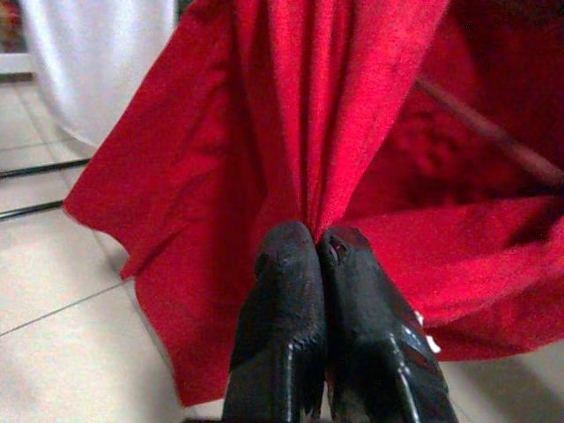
Seen from the camera, the spot at (18, 248) lies at a depth of 82.8 centimetres.
Seen from the camera, the spot at (357, 233) lies at a depth of 8.4 centimetres.
Seen from the camera, the spot at (313, 301) lies at a depth of 6.3 centimetres.
Seen from the camera, the spot at (327, 364) lies at a depth of 6.5 centimetres.
Seen from the camera, the spot at (122, 312) lies at a depth of 81.0 centimetres.
